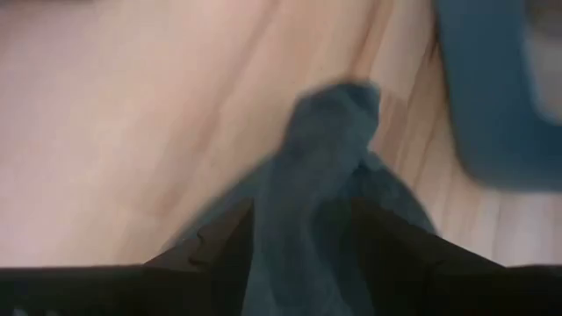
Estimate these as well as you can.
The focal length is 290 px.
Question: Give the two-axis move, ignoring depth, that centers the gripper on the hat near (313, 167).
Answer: 0.3 inches right, 0.0 inches up

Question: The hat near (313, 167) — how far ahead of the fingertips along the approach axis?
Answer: About 1.6 inches

